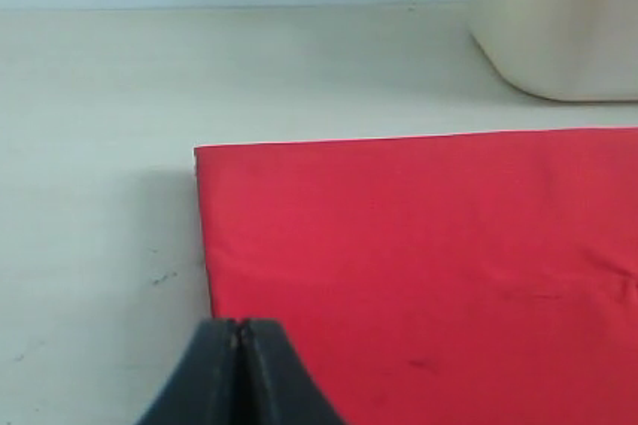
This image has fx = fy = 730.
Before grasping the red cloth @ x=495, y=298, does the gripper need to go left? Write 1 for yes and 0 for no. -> 0
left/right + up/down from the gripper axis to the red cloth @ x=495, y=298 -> The gripper should go 119 millimeters right and 102 millimeters down.
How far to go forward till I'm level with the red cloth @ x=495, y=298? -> It's 201 millimeters.
